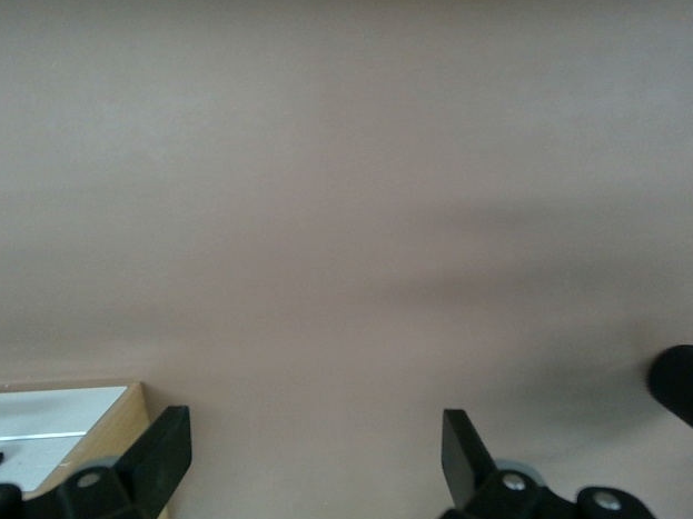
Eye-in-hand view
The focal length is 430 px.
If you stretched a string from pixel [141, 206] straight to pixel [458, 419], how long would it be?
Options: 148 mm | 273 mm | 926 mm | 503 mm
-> 503 mm
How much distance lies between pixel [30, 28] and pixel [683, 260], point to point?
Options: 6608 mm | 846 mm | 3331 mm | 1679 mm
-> 846 mm
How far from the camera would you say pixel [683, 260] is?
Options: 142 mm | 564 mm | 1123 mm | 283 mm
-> 564 mm
